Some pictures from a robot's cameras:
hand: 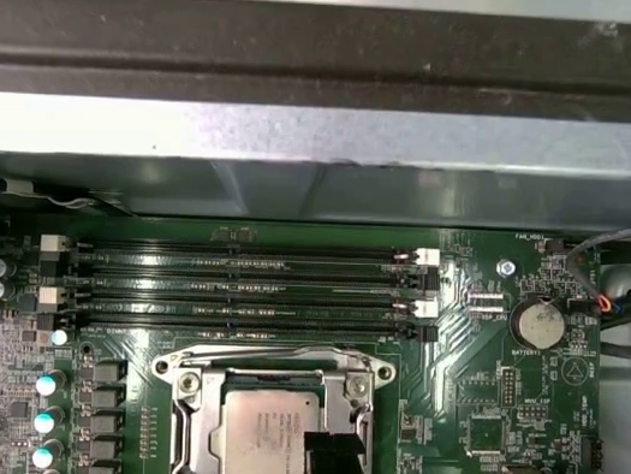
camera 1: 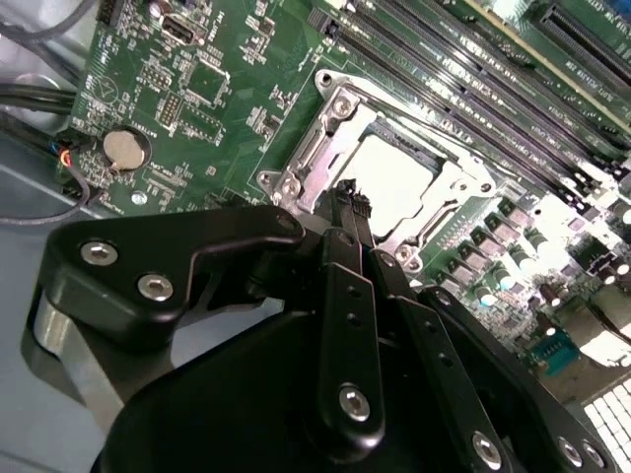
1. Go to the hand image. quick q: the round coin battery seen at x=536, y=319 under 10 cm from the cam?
no
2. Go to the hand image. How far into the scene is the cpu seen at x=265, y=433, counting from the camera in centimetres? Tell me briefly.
The z-distance from the camera to the cpu seen at x=265, y=433 is 18.9 cm.
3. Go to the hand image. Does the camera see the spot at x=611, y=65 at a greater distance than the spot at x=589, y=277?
no
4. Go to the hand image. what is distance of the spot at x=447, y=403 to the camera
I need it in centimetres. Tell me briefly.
Measured from the camera, the spot at x=447, y=403 is 20.5 cm away.
